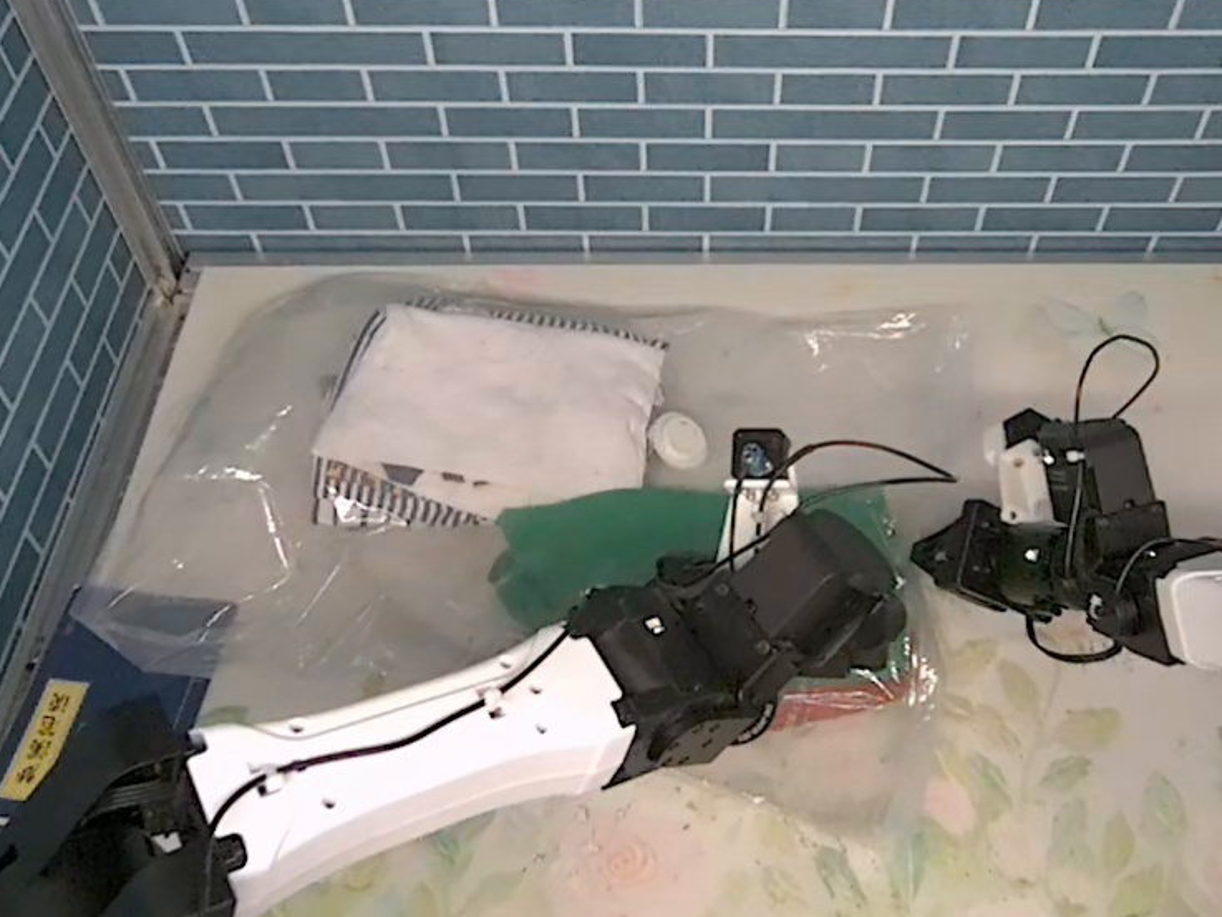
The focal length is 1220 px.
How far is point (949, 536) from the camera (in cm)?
92.8
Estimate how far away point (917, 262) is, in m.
1.280
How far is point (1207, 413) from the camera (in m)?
1.115
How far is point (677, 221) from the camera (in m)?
1.235
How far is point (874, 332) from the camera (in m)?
1.090
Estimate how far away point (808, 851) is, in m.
0.866
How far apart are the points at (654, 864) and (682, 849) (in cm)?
2.3
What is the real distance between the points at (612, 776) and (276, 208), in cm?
84.3
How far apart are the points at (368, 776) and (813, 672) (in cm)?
31.5
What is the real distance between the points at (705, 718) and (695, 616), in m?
0.066
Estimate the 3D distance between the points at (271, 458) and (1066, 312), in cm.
75.0
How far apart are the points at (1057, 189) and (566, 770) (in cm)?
87.0
